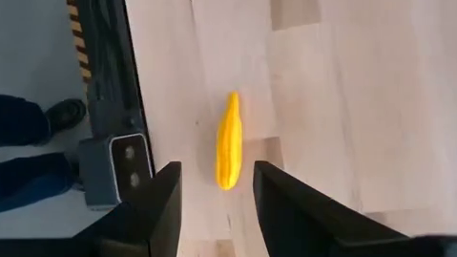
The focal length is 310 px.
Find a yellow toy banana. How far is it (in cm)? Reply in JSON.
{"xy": [229, 131], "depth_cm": 20.9}
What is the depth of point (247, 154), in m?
0.216
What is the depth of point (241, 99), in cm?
21.5
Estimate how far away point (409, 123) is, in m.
0.188
